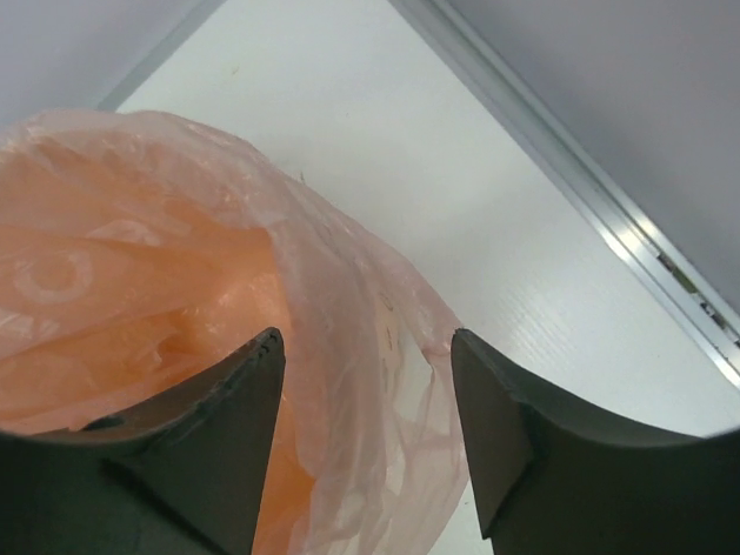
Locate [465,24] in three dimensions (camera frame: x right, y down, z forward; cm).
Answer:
(8.5, -22.5, 40.5)

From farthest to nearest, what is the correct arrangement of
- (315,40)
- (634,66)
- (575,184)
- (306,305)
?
(315,40), (575,184), (634,66), (306,305)

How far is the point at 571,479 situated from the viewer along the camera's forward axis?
6.0 cm

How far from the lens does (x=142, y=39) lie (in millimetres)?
473

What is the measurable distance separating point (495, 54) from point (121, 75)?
0.388 metres

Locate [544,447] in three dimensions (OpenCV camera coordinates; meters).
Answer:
(0.027, 0.026, 0.069)

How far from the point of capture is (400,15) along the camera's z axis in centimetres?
42.1

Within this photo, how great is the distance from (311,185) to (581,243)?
0.243 m

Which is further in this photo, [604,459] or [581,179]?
[581,179]

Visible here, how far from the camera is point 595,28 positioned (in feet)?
0.894

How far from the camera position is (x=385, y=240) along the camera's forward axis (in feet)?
1.341

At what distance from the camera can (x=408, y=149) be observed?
410 mm

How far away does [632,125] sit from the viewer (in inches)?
11.97

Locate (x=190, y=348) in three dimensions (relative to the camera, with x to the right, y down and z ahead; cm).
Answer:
(-16.3, 6.5, 41.4)

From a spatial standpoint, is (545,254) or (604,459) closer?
(604,459)

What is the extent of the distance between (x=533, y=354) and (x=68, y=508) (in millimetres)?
368

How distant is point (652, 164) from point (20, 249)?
1.277 ft

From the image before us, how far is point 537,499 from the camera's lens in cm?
7.2

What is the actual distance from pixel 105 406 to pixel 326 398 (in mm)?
231

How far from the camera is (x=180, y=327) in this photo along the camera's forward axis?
0.408 m

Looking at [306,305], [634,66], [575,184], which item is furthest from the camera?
[575,184]

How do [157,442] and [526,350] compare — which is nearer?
[157,442]

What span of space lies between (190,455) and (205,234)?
0.241 m
